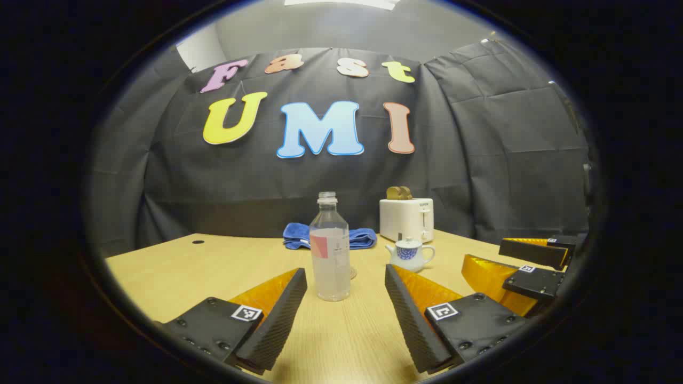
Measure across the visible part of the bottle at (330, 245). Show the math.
Real size ≈ 5.9 cm
Edge pixels: (311, 247), (349, 245)
Size in the image = √((349 - 311)² + (247 - 245)²) = 38 px
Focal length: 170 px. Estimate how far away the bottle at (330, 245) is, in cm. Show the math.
Depth = focal length × real size / size in the image = 170 × 5.9 / 38 = 26.4 cm
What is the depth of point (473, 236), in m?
0.675
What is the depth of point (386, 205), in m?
0.641
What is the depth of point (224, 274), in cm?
30.6
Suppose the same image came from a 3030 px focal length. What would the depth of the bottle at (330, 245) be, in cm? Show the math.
Depth = focal length × real size / size in the image = 3030 × 5.9 / 38 = 470.4 cm
